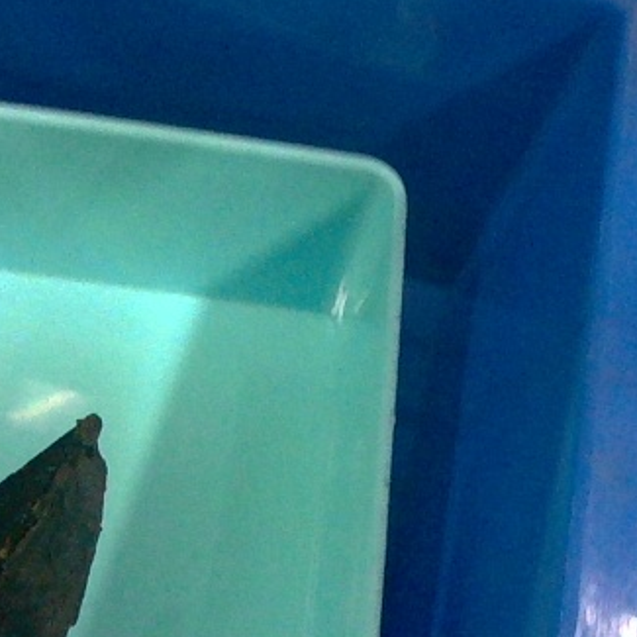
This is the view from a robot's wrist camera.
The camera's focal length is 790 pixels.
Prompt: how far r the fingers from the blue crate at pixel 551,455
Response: 2.7 inches

